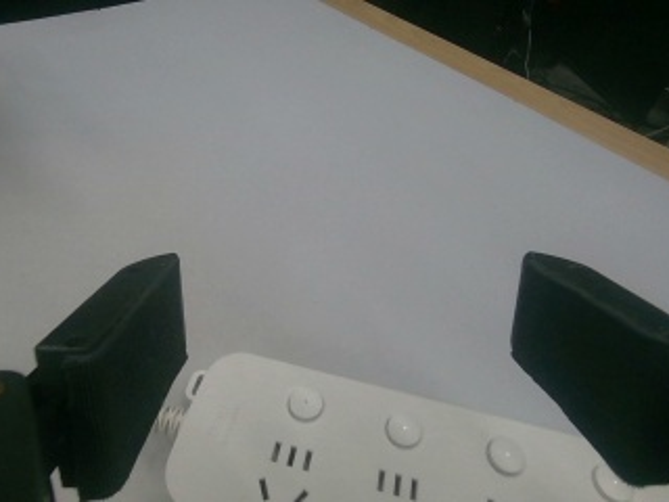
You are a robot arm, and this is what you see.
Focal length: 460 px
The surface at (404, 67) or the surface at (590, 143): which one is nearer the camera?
the surface at (590, 143)
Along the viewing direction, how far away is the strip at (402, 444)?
18.5 cm
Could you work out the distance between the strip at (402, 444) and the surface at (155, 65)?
41.5 cm
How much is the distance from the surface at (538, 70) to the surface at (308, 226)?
200.4 cm
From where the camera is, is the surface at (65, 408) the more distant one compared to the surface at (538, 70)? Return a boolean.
false
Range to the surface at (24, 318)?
23.1 cm
